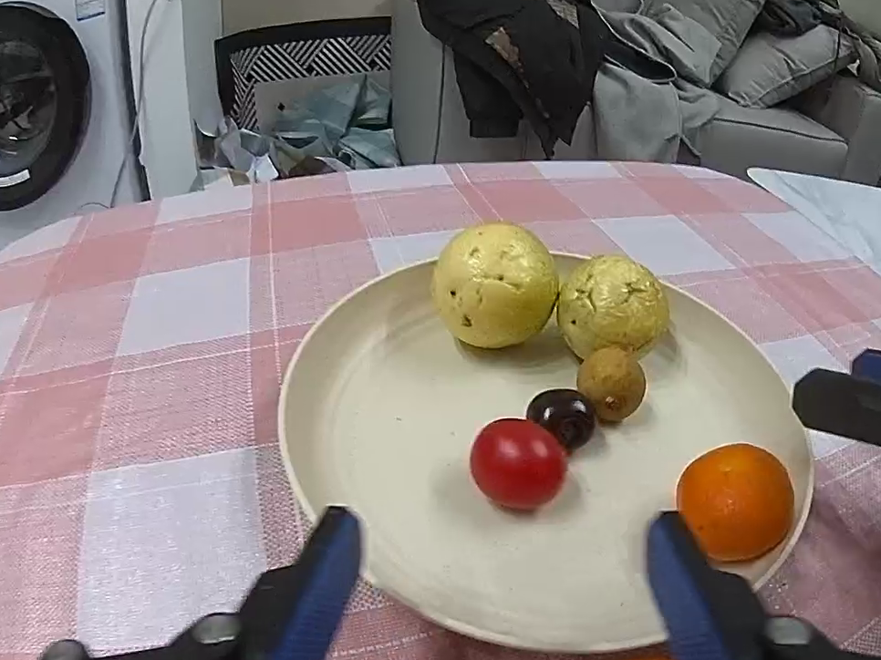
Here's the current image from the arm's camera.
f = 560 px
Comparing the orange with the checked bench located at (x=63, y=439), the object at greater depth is the checked bench.
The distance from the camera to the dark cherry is 19.4 centimeters.
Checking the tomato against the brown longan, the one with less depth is the tomato.
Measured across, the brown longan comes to 2.5 centimeters.
